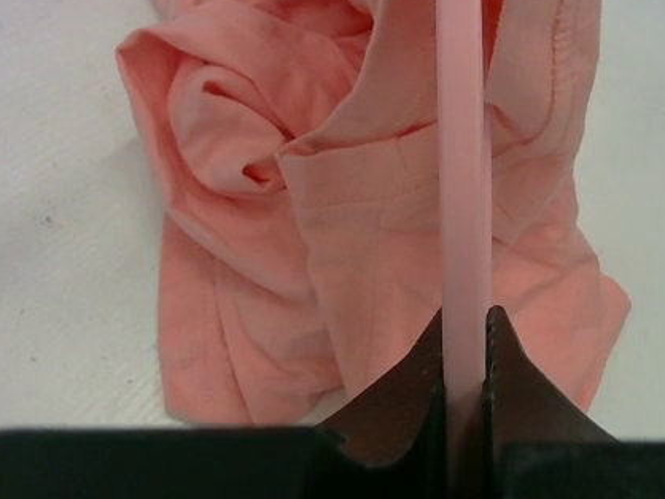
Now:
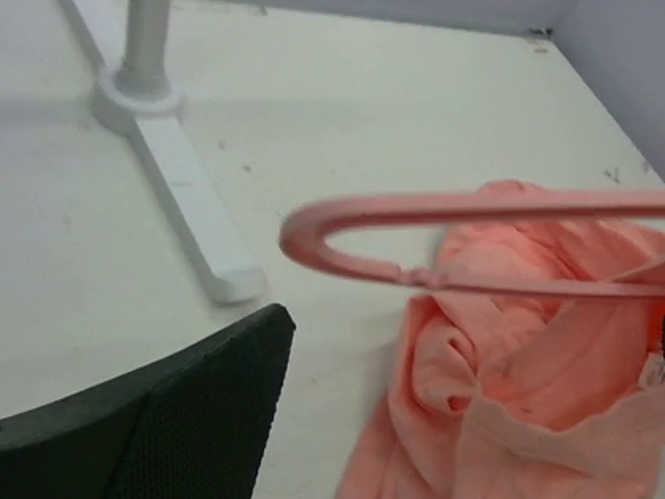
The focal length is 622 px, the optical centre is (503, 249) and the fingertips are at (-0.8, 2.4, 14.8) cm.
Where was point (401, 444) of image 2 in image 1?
[218, 257]
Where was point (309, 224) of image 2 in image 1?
out of view
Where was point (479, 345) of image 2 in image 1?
[259, 75]
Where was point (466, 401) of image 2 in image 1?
[273, 162]
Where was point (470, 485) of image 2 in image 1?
[338, 271]
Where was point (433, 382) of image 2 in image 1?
[216, 156]
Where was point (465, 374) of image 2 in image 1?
[253, 125]
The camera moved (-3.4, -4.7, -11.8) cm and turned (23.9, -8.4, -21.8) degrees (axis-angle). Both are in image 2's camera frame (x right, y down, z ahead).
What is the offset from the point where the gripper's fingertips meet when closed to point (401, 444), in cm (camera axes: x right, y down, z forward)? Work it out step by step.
Same point in image 1: (218, 257)
Lens distortion: small
Without the rotation = (218, 257) rotated by (-23.9, 8.4, 21.8) degrees = (276, 424)
Disparity in x = 276 − 401 = -125 px
Pixels from centre = 276 − 503 = -227 px
Depth = (focal length × move right − pixels from centre × move ahead) / disparity = (622 × (-3.4) − (-227) × (-11.8)) / (-125) = (-2114.8 − 2678.6) / (-125) = -4793.4 / (-125) = 38.3 cm
Right of the camera = (x − centre x) × depth / focal length = (401 − 503) × 38.3 / 622 = -6.3 cm
Down from the camera = (y − centre y) × depth / focal length = (444 − 249) × 38.3 / 622 = 12.0 cm
From the fingertips = (right, down, depth) − fingertips = (-6.3, 12.0, 38.3) − (-0.8, 2.4, 14.8) = (-5.5, 9.6, 23.5) cm
Between the fingers? no
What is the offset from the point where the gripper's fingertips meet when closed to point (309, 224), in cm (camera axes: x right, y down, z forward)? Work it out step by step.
Same point in image 1: out of view, so can't triangulate
Depth by eye ≈ 21.9 cm
Right of the camera = (x − centre x) × depth / focal length = (309 − 503) × 21.9 / 622 = -6.8 cm
Down from the camera = (y − centre y) × depth / focal length = (224 − 249) × 21.9 / 622 = -0.9 cm
From the fingertips = (right, down, depth) − fingertips = (-6.8, -0.9, 21.9) − (-0.8, 2.4, 14.8) = (-6.0, -3.3, 7.1) cm
Between the fingers? no
